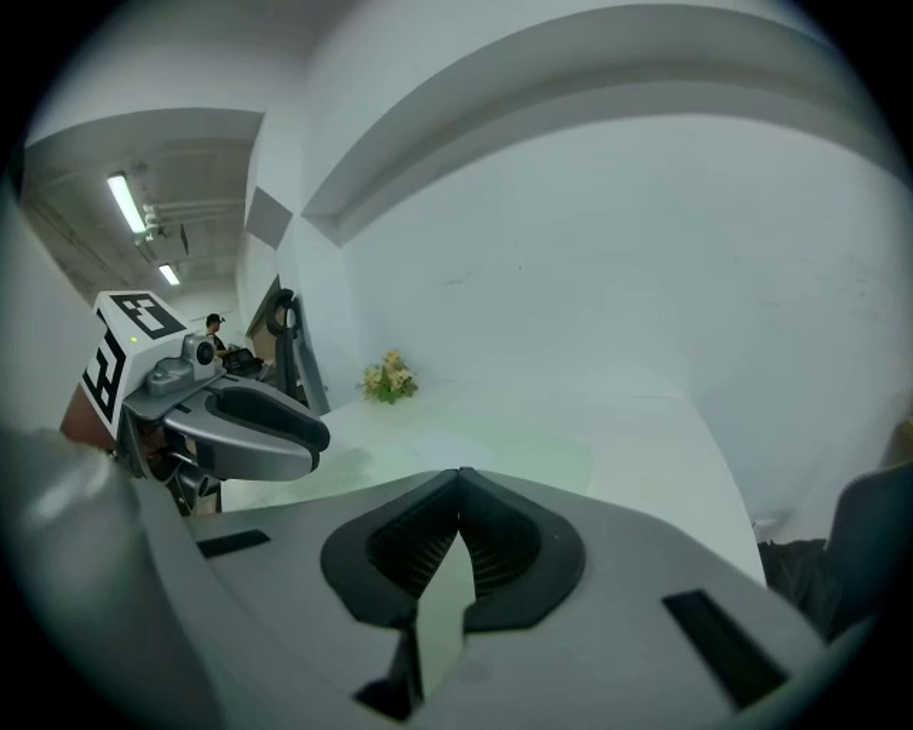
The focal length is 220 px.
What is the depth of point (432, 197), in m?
0.49
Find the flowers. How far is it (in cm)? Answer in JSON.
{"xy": [387, 377], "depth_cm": 57.9}
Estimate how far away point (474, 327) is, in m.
0.54
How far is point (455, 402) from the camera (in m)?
0.50
